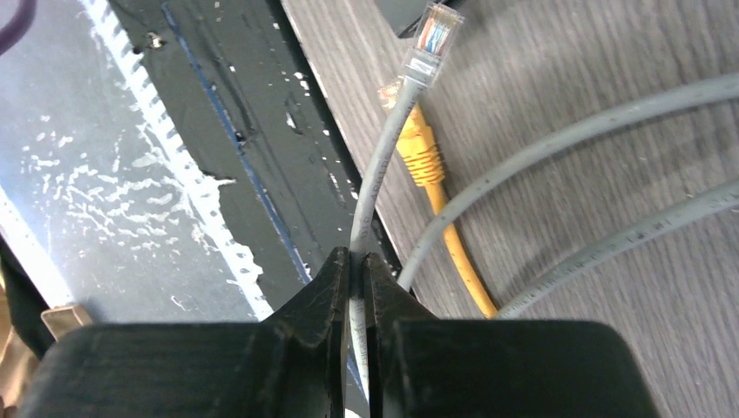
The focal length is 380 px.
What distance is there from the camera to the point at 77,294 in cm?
43.8

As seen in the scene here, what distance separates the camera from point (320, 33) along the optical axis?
0.525 ft

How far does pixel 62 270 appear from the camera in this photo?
1.423 ft

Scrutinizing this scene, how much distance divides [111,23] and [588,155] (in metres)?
0.26

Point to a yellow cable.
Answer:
(427, 165)

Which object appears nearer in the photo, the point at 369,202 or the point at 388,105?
the point at 369,202

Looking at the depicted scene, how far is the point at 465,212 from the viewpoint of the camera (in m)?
0.16

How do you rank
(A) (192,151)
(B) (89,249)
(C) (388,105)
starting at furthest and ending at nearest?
(B) (89,249) → (A) (192,151) → (C) (388,105)

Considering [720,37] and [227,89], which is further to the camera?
[227,89]

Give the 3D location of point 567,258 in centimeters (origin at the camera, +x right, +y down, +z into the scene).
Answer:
(7.9, 1.7, 14.5)

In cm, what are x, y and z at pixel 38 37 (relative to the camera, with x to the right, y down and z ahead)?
(-23.2, -12.6, 26.5)

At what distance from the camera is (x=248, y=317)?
0.27 metres

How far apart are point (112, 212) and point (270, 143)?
20.2 centimetres

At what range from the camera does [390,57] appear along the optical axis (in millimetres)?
149

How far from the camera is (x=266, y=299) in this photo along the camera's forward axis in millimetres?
253

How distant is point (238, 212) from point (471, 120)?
6.00 inches

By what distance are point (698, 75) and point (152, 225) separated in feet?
1.06

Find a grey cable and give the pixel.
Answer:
(376, 187)

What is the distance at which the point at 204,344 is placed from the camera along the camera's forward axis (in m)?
0.03
